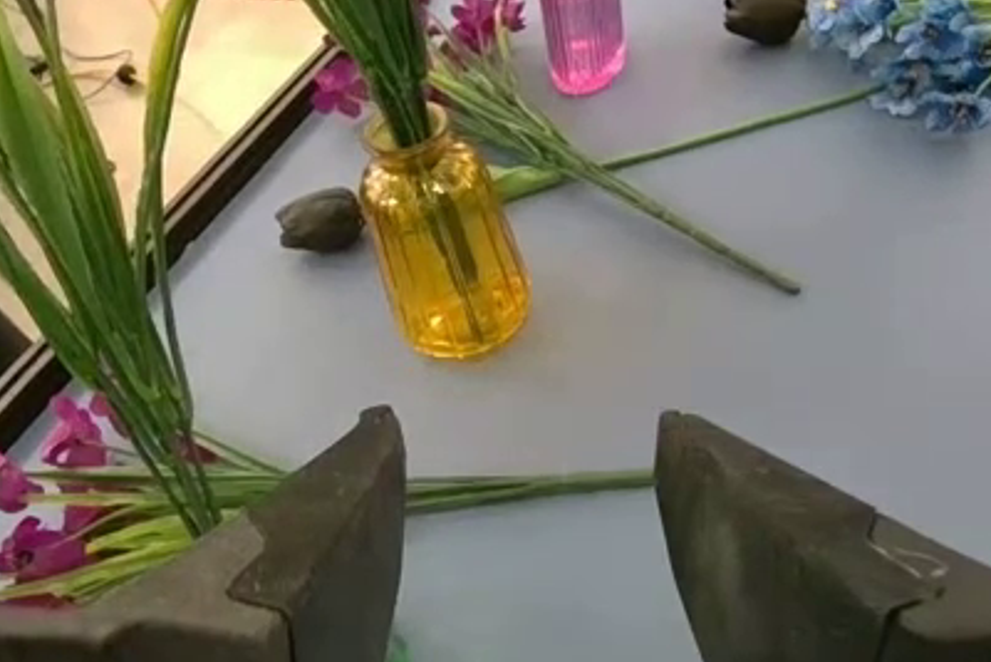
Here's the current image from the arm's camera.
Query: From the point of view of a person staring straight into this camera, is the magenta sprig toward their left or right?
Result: right
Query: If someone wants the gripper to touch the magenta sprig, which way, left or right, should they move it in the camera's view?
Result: left
